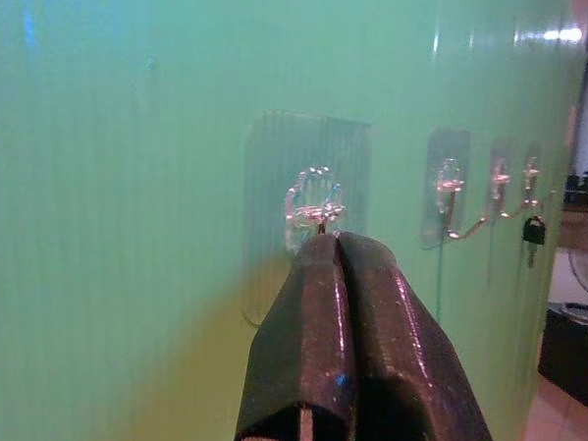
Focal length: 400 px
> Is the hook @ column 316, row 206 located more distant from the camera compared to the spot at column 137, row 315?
Yes.
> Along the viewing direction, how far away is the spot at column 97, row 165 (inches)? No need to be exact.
3 inches.
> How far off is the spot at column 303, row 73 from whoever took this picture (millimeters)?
120 millimeters.
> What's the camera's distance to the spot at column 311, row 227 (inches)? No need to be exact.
5 inches.
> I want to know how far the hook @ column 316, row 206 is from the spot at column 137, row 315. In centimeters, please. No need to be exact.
6 centimeters.
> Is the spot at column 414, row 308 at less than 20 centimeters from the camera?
Yes.
